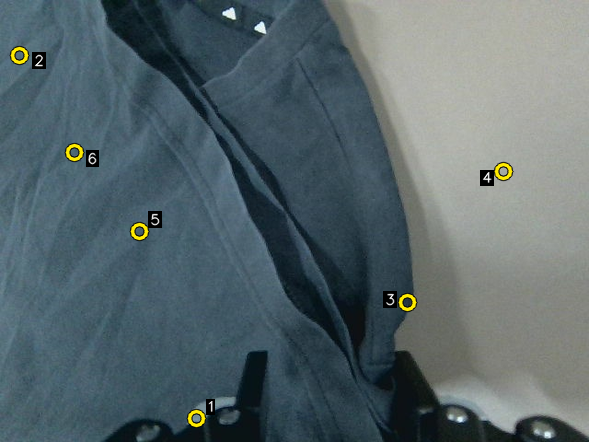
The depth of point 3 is 6 inches.
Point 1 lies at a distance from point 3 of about 3 inches.
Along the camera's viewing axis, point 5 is 8 inches out.
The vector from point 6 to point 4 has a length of 8 inches.
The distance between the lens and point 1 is 4 inches.
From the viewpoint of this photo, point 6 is 9 inches away.
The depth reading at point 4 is 6 inches.
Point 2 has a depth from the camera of 10 inches.
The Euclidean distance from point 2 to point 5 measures 6 inches.
